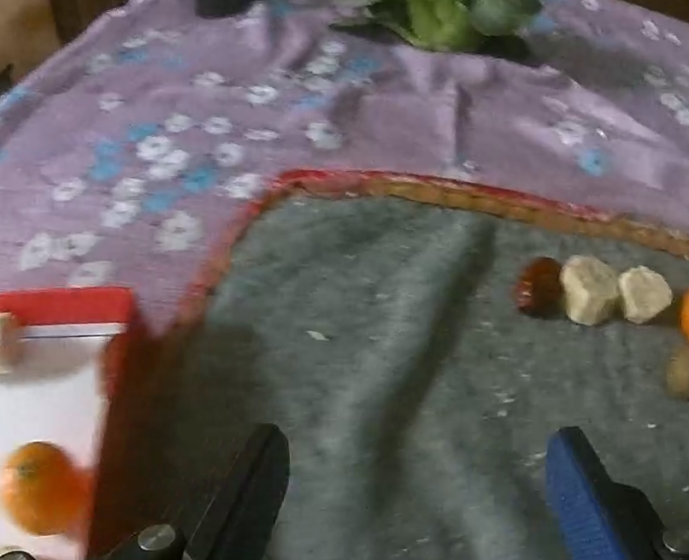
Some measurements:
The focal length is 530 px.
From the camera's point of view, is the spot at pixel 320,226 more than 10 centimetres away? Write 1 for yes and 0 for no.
1
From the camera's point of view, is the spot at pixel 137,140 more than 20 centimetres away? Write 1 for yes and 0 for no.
1
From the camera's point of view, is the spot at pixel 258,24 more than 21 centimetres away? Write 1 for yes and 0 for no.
1
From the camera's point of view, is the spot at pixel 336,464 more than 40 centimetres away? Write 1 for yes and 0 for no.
0
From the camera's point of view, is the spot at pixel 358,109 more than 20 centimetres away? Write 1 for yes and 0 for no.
1
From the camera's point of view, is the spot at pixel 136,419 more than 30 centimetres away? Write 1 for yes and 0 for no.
0
